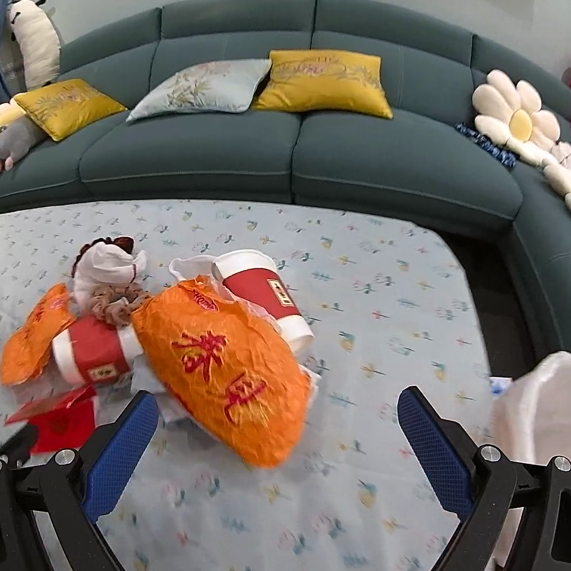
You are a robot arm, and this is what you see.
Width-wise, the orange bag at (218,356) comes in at three inches.
